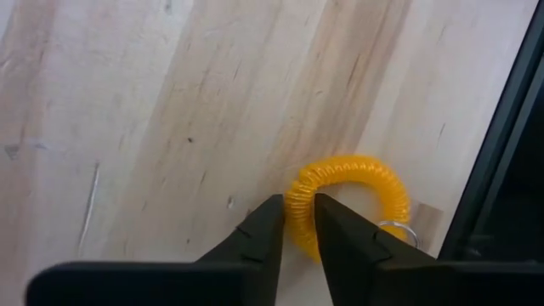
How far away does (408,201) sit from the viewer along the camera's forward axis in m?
0.119

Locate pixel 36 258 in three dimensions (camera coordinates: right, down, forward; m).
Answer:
(-0.078, 0.034, 0.089)

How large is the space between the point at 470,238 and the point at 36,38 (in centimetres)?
18.5

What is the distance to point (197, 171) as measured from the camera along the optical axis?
97 millimetres

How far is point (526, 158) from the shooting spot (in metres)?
0.128

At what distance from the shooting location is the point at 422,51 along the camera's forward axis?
111 mm

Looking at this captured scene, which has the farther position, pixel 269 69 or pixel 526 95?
pixel 526 95

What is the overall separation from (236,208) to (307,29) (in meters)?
0.071

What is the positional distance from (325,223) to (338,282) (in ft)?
0.059

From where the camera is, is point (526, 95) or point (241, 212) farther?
point (526, 95)

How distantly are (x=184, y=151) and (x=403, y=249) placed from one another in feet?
0.239

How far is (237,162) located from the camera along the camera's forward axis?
0.100 meters

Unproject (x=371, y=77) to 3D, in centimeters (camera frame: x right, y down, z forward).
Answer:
(3.8, -3.1, 10.8)

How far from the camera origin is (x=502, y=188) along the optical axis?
0.420 ft

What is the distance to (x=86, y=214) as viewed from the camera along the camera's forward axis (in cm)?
9.1

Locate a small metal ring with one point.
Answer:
[395, 231]

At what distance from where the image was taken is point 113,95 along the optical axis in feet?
0.289
